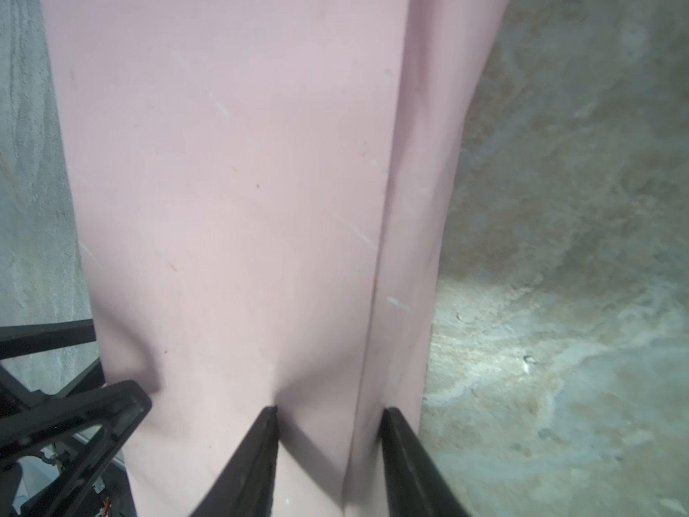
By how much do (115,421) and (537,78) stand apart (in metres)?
0.200

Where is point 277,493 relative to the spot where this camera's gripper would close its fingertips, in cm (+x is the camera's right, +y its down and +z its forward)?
(-1.7, 2.7, 0.7)

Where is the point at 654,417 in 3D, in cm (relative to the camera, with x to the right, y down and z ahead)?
(12.4, 5.9, 12.3)

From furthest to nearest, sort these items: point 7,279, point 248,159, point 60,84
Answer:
1. point 7,279
2. point 60,84
3. point 248,159

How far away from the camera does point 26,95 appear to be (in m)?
0.243

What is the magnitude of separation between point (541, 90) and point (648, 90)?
0.030 m

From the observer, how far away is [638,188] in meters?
0.109

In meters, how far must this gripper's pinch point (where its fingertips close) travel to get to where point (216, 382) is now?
0.041

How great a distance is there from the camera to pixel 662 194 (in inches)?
4.22

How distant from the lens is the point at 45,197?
0.882 ft

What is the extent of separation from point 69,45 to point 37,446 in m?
0.125

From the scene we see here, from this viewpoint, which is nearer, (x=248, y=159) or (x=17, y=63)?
(x=248, y=159)

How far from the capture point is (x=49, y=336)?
0.126 meters

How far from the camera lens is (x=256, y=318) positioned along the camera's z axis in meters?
0.085

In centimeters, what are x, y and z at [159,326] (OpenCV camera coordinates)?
(-7.0, 2.4, 10.7)

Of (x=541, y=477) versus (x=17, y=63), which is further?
(x=17, y=63)

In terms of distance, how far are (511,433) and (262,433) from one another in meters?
0.129

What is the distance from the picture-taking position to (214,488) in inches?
2.44

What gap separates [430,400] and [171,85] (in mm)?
169

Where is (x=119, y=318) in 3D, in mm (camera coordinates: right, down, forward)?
(-94, 23, 117)

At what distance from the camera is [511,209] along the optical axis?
125mm

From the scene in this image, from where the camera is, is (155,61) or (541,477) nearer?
(155,61)

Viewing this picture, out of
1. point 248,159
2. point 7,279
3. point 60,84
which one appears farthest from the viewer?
point 7,279

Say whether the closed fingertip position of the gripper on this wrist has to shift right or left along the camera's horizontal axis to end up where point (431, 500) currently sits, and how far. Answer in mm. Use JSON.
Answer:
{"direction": "right", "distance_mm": 24}

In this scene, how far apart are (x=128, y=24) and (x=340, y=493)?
0.458ft

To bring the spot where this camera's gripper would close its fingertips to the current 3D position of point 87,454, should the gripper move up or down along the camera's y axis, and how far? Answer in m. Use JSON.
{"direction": "down", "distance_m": 0.018}

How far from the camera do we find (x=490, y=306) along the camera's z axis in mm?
136
